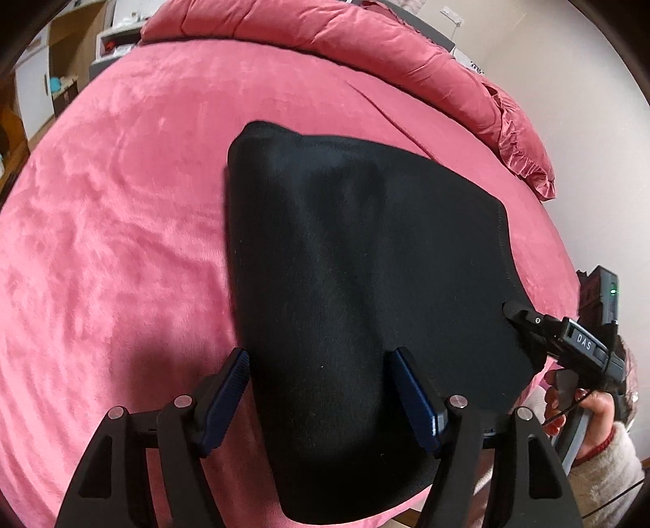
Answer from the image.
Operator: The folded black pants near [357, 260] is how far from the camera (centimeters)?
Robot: About 12.8 cm.
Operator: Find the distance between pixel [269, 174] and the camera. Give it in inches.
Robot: About 5.2 in.
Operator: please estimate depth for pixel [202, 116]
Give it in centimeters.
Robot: About 19.6 cm.
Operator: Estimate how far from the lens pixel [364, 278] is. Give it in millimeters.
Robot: About 126 mm.
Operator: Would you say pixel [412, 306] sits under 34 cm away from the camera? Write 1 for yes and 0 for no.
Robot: 1
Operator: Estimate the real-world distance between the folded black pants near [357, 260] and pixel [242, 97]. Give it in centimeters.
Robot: About 26.3 cm.
